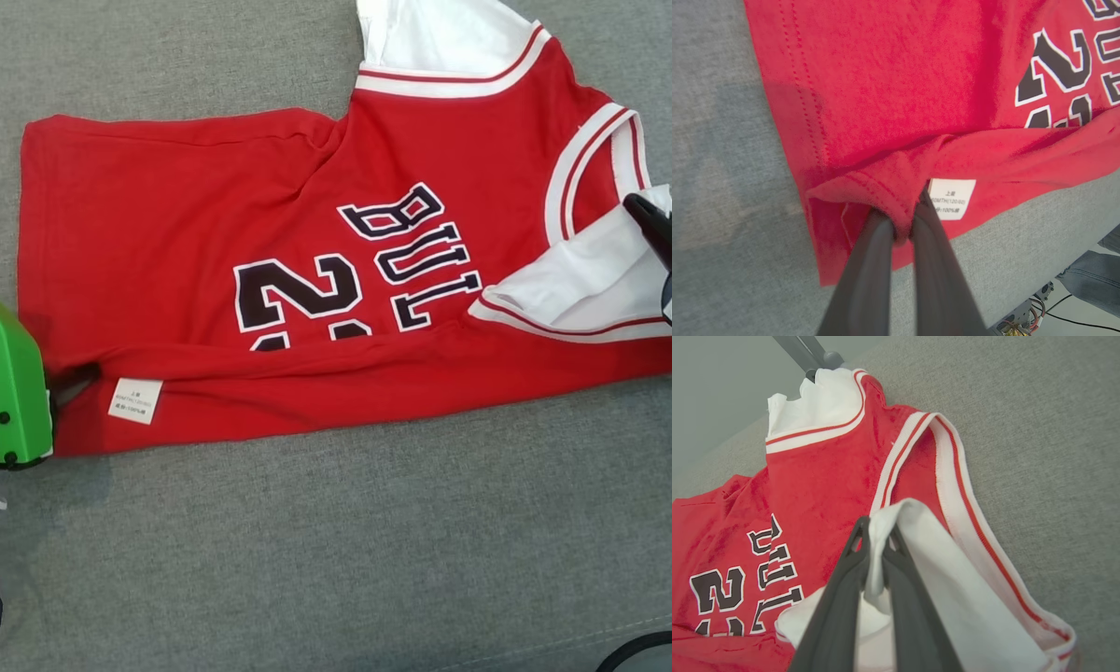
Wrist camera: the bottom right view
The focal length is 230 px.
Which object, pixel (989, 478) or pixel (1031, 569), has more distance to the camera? Pixel (989, 478).
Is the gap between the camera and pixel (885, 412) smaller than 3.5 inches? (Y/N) N.
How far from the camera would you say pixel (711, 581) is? 8.3 inches.
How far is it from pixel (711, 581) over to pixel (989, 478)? 10.7 inches.
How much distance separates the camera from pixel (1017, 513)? 5.6 inches.
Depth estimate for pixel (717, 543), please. 8.5 inches.
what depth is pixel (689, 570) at 8.9 inches.
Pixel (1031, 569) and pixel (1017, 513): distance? 1.2 inches.
